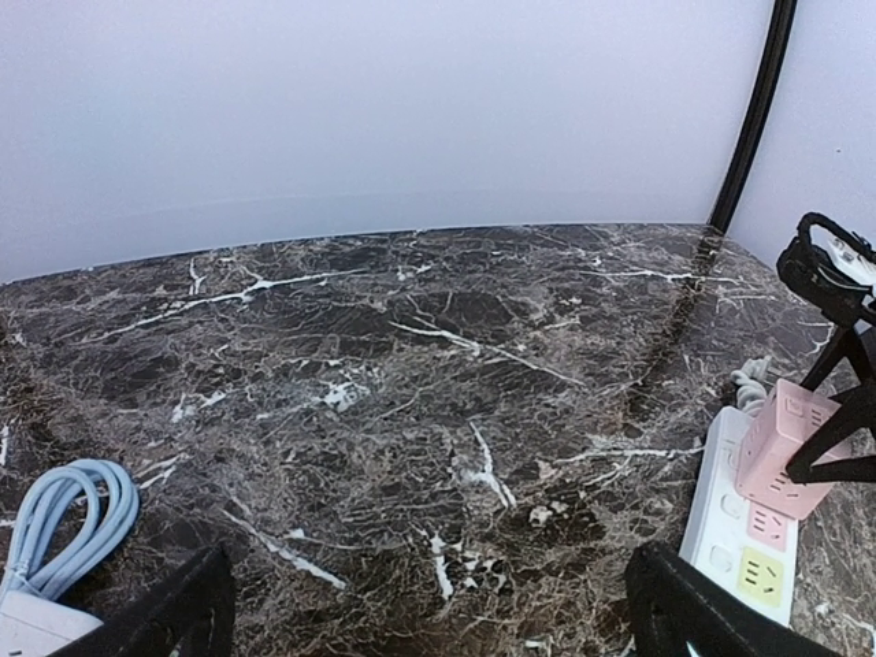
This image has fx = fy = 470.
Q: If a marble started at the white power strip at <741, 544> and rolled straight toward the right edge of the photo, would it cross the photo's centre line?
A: No
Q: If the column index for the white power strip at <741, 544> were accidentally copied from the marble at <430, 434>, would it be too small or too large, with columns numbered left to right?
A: Too small
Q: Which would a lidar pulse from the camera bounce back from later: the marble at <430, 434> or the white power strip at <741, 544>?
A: The marble
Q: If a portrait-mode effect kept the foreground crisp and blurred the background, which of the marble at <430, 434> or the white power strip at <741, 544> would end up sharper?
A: The white power strip
